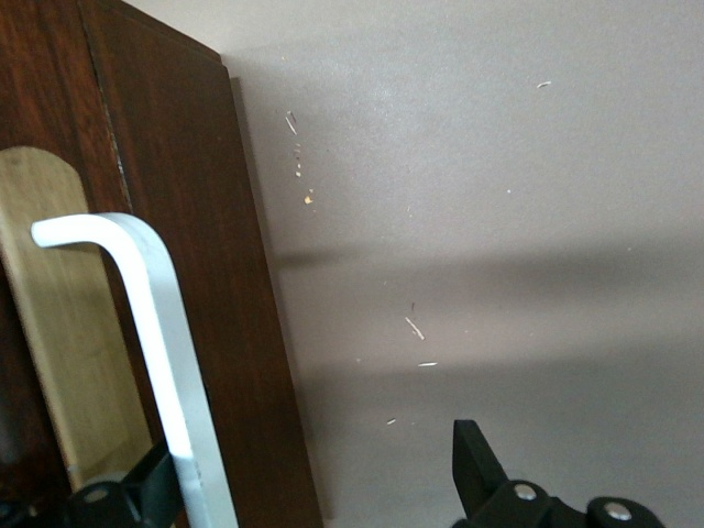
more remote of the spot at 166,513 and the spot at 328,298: the spot at 328,298
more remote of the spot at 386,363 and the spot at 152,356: the spot at 386,363
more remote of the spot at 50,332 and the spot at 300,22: the spot at 300,22
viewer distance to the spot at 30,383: 12.1 centimeters
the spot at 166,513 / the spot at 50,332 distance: 6.2 centimeters
